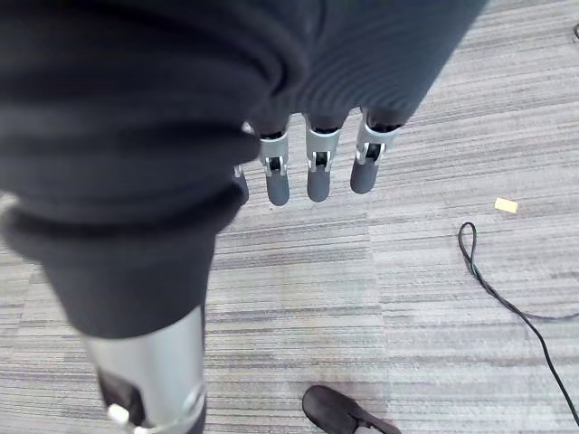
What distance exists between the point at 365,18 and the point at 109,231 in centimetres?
7.4

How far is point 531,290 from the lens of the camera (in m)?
0.496

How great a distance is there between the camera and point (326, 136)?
0.159 m

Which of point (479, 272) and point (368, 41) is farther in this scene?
point (479, 272)

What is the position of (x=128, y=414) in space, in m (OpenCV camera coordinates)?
(-0.055, 0.068, 0.107)

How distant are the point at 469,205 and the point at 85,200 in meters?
0.642

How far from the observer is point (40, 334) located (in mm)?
669

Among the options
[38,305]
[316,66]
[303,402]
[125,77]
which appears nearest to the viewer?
[125,77]

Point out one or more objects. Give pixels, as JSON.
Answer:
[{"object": "small yellow scrap", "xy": [507, 204]}]

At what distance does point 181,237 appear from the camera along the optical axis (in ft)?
0.232

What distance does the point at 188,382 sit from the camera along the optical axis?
0.367ft

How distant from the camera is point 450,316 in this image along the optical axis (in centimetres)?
51.2

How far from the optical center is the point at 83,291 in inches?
2.77

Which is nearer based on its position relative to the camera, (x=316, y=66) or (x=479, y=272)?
(x=316, y=66)

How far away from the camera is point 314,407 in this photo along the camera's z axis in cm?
48.6

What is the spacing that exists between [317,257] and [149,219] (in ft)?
1.747

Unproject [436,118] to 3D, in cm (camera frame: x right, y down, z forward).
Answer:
(34.3, -23.9, 61.3)

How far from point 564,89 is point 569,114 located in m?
0.058
